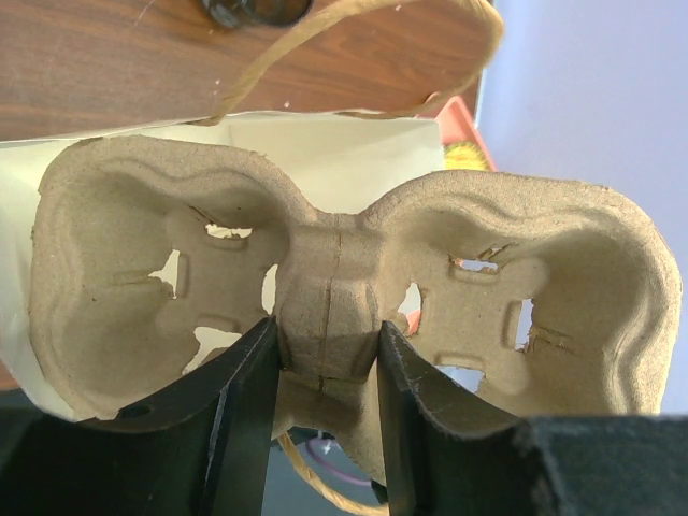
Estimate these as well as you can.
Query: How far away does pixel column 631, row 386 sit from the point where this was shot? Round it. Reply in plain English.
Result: In camera coordinates, pixel column 631, row 386 has a depth of 13 cm.
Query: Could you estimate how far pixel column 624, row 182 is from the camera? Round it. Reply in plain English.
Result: The camera is separated from pixel column 624, row 182 by 60 cm.
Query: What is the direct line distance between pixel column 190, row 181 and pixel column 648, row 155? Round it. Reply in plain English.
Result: As the crow flies, pixel column 190, row 181 to pixel column 648, row 155 is 66 cm.
